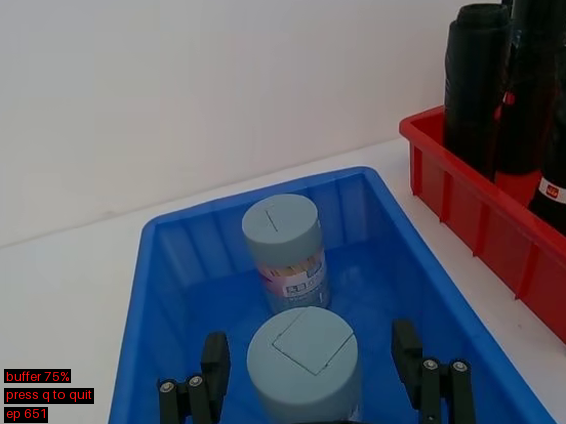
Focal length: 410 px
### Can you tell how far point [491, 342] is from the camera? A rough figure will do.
17 centimeters.

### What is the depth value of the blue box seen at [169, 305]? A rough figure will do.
27 centimeters.

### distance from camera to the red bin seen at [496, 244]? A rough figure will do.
27 centimeters.

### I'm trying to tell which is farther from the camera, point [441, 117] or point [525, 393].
Point [441, 117].

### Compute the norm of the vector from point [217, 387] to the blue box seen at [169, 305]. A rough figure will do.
12 centimeters.

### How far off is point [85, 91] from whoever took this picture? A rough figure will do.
35 centimeters.

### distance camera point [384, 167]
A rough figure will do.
42 centimeters.

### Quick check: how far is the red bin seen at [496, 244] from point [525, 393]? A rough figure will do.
14 centimeters.

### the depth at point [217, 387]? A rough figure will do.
16 centimeters.

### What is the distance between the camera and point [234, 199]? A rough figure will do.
29 centimeters.

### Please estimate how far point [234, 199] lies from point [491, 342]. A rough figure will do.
19 centimeters.

